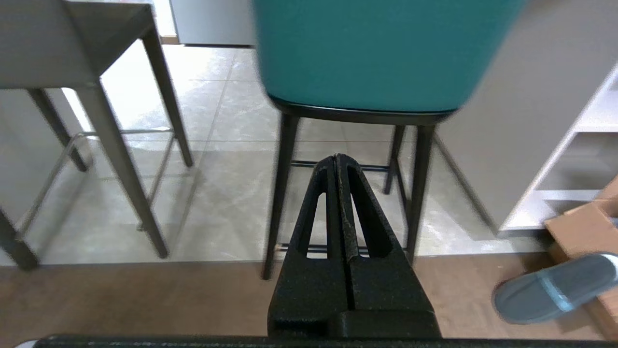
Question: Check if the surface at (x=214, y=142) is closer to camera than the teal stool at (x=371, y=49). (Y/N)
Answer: N

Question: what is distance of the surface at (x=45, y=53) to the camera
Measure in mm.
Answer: 507 mm

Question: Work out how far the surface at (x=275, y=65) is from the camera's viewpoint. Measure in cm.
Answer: 47.0 cm

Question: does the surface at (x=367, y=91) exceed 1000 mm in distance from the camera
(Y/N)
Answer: N

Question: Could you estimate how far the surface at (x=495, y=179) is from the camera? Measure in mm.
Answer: 931 mm

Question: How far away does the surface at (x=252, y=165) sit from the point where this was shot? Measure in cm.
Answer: 124.5 cm

